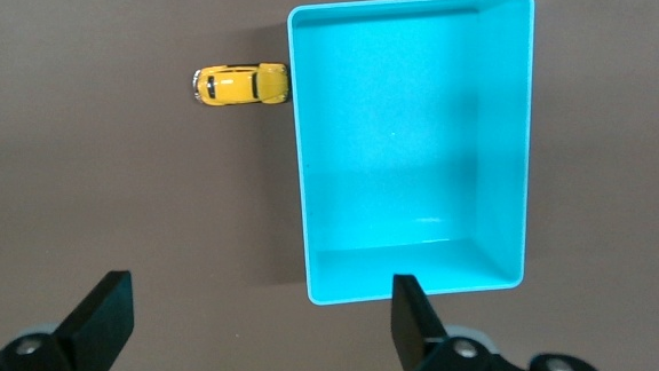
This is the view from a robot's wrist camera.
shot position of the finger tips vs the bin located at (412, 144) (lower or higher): lower
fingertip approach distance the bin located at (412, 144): 38.7 cm
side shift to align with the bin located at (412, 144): right by 16.0 cm
